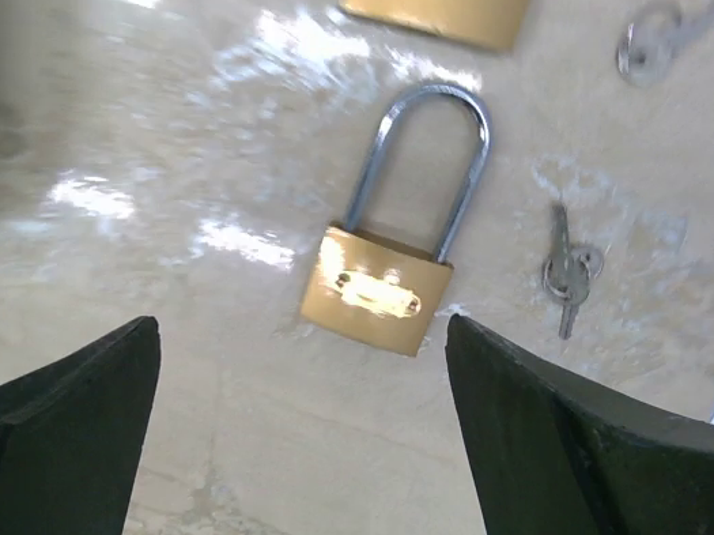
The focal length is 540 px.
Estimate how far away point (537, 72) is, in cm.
21.3
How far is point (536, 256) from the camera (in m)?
0.236
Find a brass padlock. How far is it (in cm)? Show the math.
Pixel: (376, 289)
Edges: (354, 340), (456, 84)
Size in pixels = √((456 - 354)² + (340 - 84)²) = 276 px
True size ≈ 11.5 cm
Depth = focal length · true size / size in pixels = 540 · 11.5 / 276 = 22.5 cm
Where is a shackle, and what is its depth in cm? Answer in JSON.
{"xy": [419, 94], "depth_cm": 21.9}
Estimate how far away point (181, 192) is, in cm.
24.0
